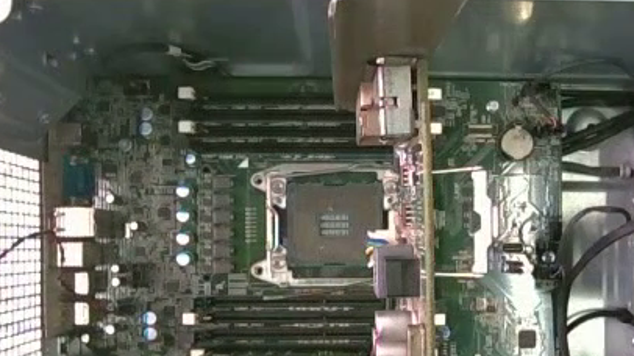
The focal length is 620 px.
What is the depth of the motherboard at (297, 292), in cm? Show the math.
Real span ≈ 29.2 cm
Edge pixels: (74, 303), (553, 281)
Span in the image = √((553 - 74)² + (303 - 281)²) = 480 px
Depth = focal length × real span / span in the image = 620 × 29.2 / 480 = 37.7 cm
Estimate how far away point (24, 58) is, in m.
0.267
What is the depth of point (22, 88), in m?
0.277
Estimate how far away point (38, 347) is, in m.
0.335
